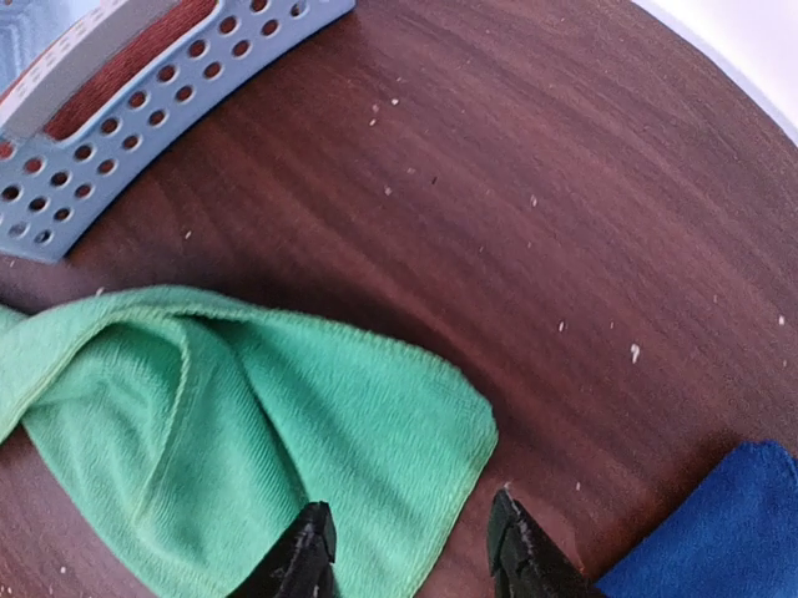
To move the green cloth near (190,414) toward the frame edge it is already nearest, should the wrist yaw right or left?
Answer:
Right
To get rid of the part of the green cloth near (190,414) with a single half-width crop, which side should I cut away, left or right?
Answer:
Left
